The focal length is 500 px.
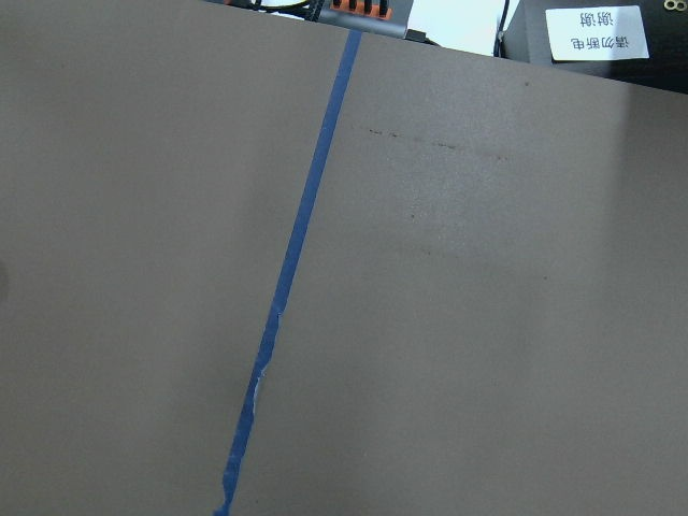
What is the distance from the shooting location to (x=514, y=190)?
35.9 cm

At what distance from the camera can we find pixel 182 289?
35.2 cm

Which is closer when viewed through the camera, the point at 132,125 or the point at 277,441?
the point at 277,441

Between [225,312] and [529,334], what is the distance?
0.689 feet

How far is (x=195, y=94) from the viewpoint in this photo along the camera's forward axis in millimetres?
382

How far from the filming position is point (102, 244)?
360 mm

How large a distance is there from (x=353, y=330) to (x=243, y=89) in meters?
0.201

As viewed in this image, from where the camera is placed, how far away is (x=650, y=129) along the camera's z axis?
0.365 metres

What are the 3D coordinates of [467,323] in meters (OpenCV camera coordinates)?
(0.084, 0.046, 0.342)

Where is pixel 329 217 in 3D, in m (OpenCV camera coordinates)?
(-0.011, -0.028, 0.359)

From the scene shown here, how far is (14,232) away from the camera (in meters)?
0.364

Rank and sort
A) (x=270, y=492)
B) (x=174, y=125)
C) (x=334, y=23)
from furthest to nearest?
(x=334, y=23)
(x=174, y=125)
(x=270, y=492)

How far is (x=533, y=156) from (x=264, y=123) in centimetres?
20.0

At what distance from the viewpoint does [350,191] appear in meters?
0.362

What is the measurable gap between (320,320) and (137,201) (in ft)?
0.532

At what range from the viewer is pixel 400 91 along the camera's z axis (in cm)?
37.7

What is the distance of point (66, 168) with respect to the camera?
0.373 m

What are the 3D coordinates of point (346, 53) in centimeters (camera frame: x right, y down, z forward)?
(0.1, -15.7, 38.4)

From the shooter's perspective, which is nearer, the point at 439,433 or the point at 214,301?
the point at 439,433

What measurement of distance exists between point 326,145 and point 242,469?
0.764 feet

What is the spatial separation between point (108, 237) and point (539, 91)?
0.337 m

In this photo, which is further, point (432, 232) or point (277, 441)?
point (432, 232)

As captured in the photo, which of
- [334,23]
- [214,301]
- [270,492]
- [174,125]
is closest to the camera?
[270,492]
